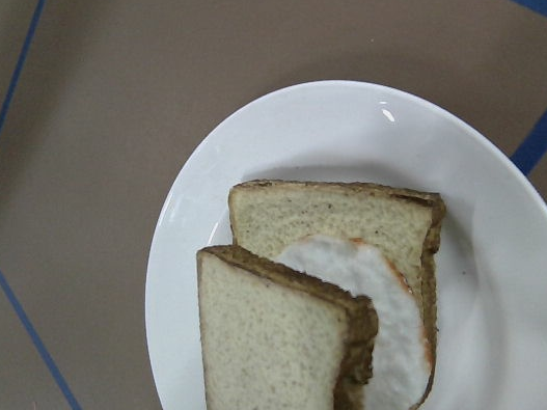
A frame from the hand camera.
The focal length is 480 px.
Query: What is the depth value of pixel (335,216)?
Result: About 189 millimetres.
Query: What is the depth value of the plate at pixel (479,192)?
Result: About 171 millimetres.
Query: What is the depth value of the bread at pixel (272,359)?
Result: About 175 millimetres.
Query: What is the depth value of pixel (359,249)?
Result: About 181 millimetres.
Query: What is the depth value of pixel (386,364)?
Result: About 176 millimetres.
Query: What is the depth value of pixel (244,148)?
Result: About 241 millimetres.
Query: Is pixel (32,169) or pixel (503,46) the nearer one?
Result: Pretty sure it's pixel (503,46).
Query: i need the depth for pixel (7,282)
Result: I'd estimate 437 millimetres.
